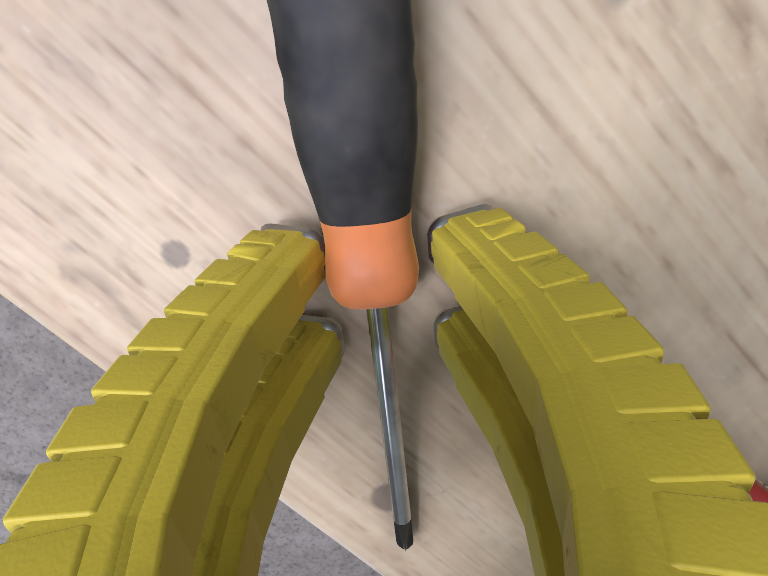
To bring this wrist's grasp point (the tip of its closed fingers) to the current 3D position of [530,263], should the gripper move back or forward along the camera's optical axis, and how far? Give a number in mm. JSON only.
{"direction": "back", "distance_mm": 37}

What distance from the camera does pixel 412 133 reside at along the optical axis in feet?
0.378

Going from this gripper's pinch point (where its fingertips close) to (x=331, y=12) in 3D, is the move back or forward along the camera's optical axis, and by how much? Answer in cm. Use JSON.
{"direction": "back", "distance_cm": 4.8}

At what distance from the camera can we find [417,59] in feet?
0.432

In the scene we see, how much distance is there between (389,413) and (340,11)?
10.8 centimetres

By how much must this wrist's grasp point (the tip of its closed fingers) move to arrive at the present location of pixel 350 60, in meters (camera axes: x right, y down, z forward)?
(-0.006, -0.047, -0.044)

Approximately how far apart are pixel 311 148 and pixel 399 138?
19 millimetres

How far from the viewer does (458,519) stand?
0.190 meters

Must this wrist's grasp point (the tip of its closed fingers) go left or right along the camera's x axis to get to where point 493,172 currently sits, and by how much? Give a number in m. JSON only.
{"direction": "right", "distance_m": 0.030}

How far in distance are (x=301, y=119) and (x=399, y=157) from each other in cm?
2.2

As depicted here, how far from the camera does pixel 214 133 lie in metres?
0.140

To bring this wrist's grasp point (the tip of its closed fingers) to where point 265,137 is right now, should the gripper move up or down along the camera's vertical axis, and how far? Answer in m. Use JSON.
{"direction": "up", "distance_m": 0.042}

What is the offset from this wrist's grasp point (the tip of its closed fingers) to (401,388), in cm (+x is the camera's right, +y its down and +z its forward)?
(0.6, 3.1, 2.2)

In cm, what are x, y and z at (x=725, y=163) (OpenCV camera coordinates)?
(9.1, -3.3, 14.0)

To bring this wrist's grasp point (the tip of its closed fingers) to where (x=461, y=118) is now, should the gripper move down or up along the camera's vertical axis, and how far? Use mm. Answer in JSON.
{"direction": "up", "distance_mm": 46}

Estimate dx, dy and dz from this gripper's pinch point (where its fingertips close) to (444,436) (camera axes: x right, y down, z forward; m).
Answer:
(0.021, 0.048, 0.029)

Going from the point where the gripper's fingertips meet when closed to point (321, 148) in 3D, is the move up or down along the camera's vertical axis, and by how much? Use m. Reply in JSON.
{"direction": "up", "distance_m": 0.032}

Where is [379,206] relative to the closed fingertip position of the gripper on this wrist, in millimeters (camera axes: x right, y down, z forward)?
(-1, -20, -28)

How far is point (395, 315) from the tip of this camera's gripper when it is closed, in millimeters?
14

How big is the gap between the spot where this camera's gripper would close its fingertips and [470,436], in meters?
0.063
